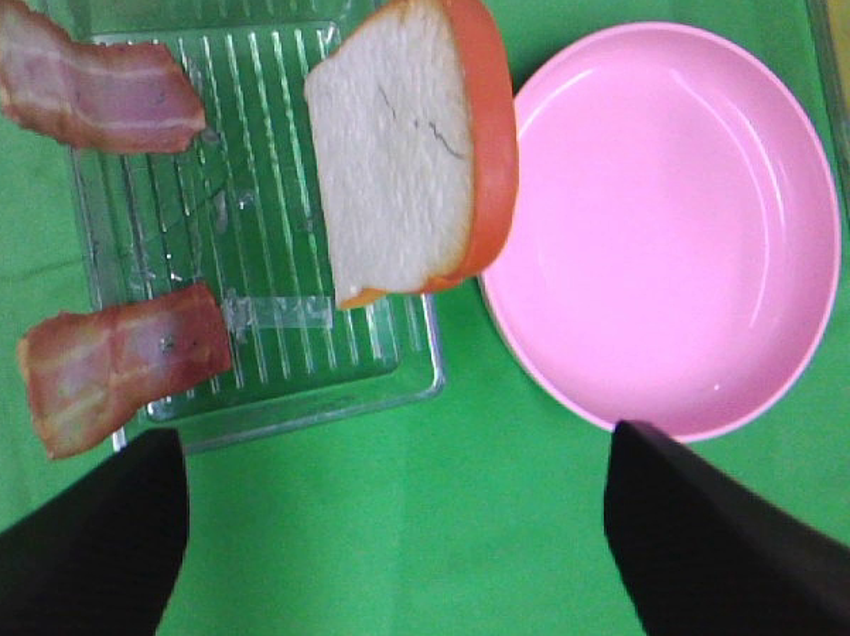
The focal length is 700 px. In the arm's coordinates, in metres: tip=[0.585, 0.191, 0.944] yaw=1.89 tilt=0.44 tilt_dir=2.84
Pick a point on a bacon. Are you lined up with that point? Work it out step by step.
Bacon: at (119, 96)
Spot straight below the gripper: (265, 353)
Error right in the image ~ -0.064 m
Error up in the image ~ 0.114 m
Image right, in the arm's axes = (cos(yaw), sin(yaw)) = (cos(1.89), sin(1.89)) = (-0.314, 0.949)
Image up, in the arm's axes = (-sin(yaw), cos(yaw)) = (-0.949, -0.314)
Move = error right * image right + error up * image up = -0.064 * (-0.314, 0.949) + 0.114 * (-0.949, -0.314) = (-0.088, -0.097) m
Target = tip + move = (0.585, 0.191) + (-0.088, -0.097) = (0.497, 0.094) m
Distance to move = sqrt((-0.088)**2 + (-0.097)**2) = 0.131 m
Lined up (within 0.02 m)? 0.131 >= 0.02, so no
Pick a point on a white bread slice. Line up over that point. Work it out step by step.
White bread slice: at (412, 103)
Spot straight below the gripper: (265, 353)
Error right in the image ~ 0.040 m
Error up in the image ~ 0.096 m
Image right, in the arm's axes = (cos(yaw), sin(yaw)) = (cos(1.89), sin(1.89)) = (-0.314, 0.949)
Image up, in the arm's axes = (-sin(yaw), cos(yaw)) = (-0.949, -0.314)
Move = error right * image right + error up * image up = 0.040 * (-0.314, 0.949) + 0.096 * (-0.949, -0.314) = (-0.104, 0.008) m
Target = tip + move = (0.585, 0.191) + (-0.104, 0.008) = (0.481, 0.199) m
Distance to move = sqrt((-0.104)**2 + 0.008**2) = 0.104 m
Lined up before moving (within 0.02 m)? 0.104 >= 0.02, so no
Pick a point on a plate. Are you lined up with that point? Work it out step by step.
Plate: at (659, 287)
Spot straight below the gripper: (265, 353)
Error right in the image ~ 0.211 m
Error up in the image ~ 0.033 m
Image right, in the arm's axes = (cos(yaw), sin(yaw)) = (cos(1.89), sin(1.89)) = (-0.314, 0.949)
Image up, in the arm's axes = (-sin(yaw), cos(yaw)) = (-0.949, -0.314)
Move = error right * image right + error up * image up = 0.211 * (-0.314, 0.949) + 0.033 * (-0.949, -0.314) = (-0.098, 0.190) m
Target = tip + move = (0.585, 0.191) + (-0.098, 0.190) = (0.487, 0.381) m
Distance to move = sqrt((-0.098)**2 + 0.190**2) = 0.214 m
Lined up (within 0.02 m)? 0.214 >= 0.02, so no
